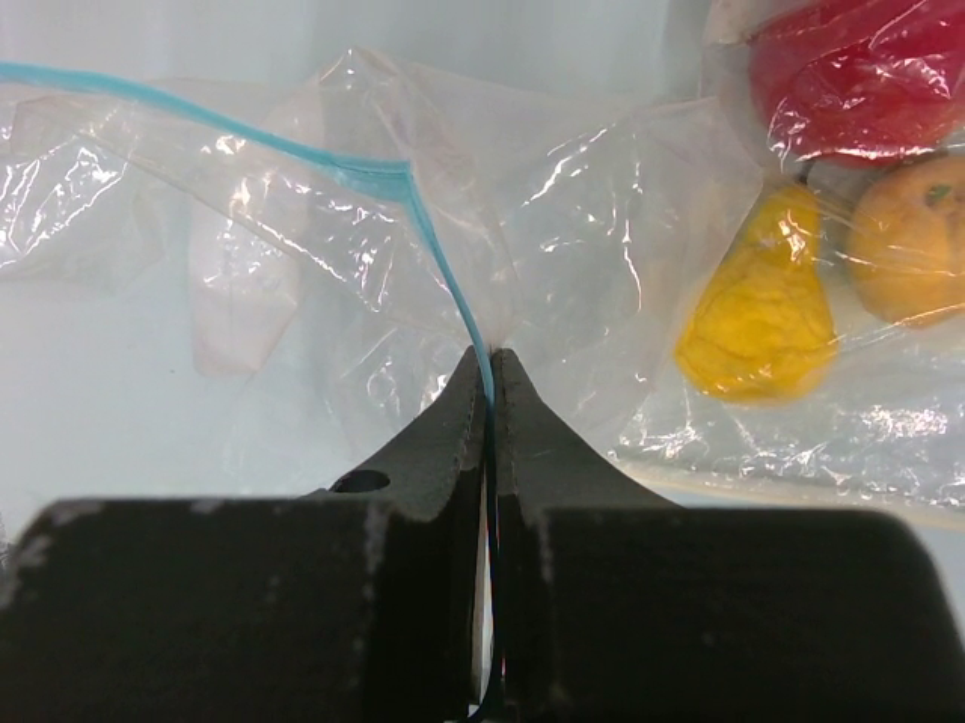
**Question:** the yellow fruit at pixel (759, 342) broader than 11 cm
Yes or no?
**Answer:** No

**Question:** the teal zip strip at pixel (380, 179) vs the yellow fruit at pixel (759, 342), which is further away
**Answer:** The teal zip strip

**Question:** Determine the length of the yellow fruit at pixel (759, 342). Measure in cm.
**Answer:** Around 7.3 cm

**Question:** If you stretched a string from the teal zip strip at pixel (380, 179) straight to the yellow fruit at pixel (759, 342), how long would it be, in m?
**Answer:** Around 0.197 m

